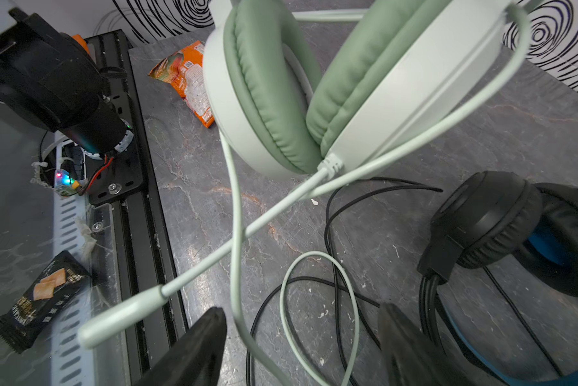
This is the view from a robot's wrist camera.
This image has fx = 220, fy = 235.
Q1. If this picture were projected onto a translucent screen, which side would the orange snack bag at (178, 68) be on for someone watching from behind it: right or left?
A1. Right.

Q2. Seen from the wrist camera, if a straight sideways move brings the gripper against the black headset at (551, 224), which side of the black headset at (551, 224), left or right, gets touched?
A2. Left.

